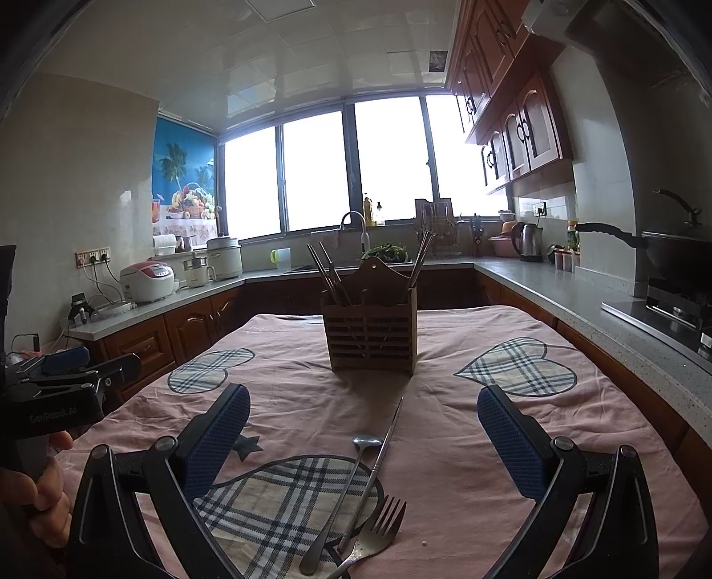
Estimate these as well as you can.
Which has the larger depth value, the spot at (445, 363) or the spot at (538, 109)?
I think the spot at (538, 109).

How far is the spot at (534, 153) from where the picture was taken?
Close to 0.92 metres.

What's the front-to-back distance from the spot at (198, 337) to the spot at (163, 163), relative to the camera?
Around 0.27 metres deeper.

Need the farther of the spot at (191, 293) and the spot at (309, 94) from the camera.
It's the spot at (309, 94).

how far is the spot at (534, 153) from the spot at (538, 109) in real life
About 0.22 metres.

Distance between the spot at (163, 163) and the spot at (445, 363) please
The distance is about 2.36 metres.

